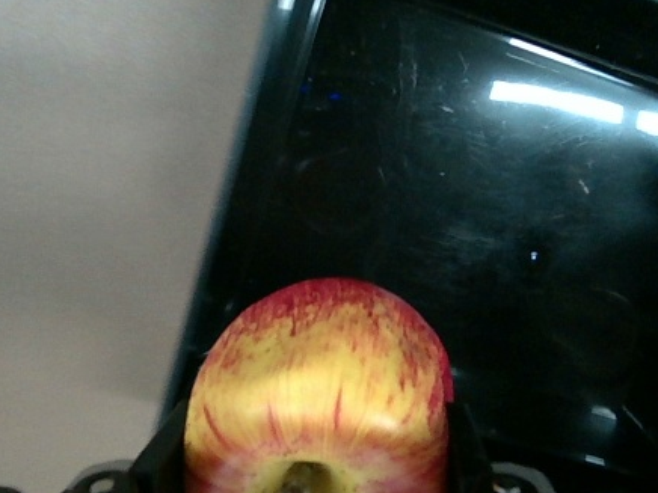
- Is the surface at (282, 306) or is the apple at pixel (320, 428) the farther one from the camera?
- The surface at (282, 306)
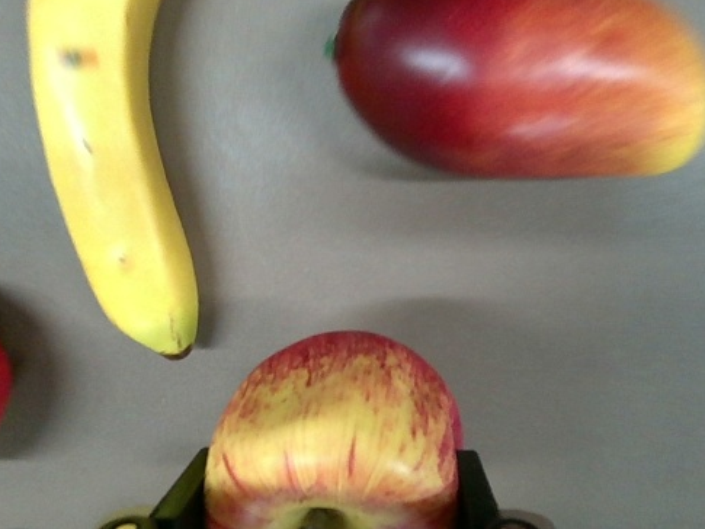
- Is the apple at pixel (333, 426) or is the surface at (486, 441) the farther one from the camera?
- The surface at (486, 441)
